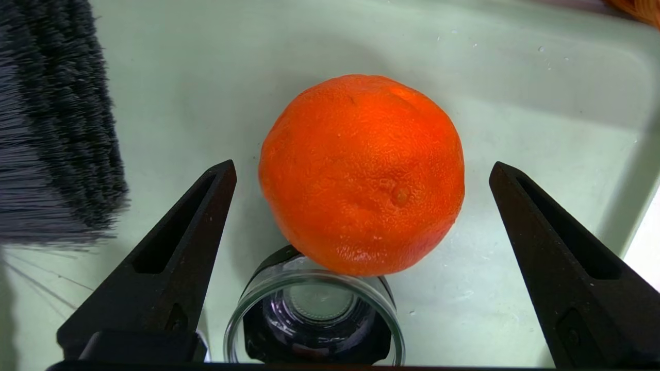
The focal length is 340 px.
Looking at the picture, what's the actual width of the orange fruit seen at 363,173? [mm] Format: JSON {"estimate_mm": 66}
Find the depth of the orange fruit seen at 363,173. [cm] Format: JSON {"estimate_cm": 9.5}
